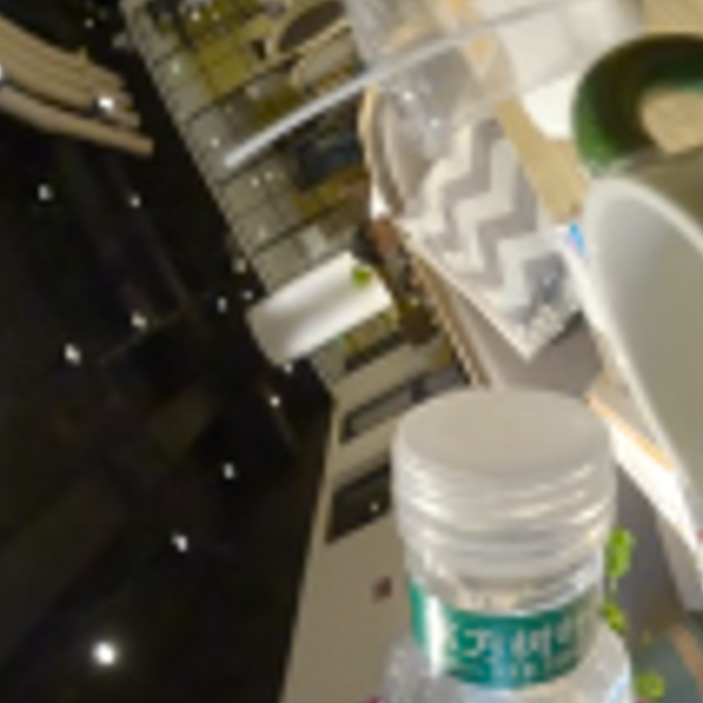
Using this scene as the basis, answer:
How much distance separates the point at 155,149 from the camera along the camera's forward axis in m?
5.943

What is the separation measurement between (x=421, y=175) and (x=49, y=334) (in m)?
3.258

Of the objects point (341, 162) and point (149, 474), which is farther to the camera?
point (341, 162)

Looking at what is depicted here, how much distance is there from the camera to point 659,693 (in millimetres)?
459

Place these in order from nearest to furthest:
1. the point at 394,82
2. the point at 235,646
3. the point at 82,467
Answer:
the point at 394,82 < the point at 235,646 < the point at 82,467

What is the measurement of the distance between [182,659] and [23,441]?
1.660 meters

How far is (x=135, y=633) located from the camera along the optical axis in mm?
2956

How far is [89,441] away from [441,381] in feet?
11.151

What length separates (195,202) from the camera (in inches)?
238.00

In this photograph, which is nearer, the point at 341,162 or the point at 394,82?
the point at 394,82

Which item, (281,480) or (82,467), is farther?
(281,480)

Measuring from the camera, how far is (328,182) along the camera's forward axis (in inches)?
238.13

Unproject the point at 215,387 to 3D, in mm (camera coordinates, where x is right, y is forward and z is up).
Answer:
(-1297, 5396, -293)

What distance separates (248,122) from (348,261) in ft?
7.311

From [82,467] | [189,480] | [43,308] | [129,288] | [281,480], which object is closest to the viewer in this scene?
[82,467]

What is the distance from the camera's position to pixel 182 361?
5.308m

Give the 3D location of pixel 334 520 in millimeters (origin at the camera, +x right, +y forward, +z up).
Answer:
(-154, 4306, -1263)

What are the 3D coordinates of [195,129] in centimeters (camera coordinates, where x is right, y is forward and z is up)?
(-189.1, 608.7, 255.7)

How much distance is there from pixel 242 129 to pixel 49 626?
517.5cm

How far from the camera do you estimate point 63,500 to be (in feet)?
10.235

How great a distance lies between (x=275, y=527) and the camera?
4.432m

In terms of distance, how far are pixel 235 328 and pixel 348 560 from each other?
293.1cm

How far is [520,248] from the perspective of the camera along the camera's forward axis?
1.126 metres
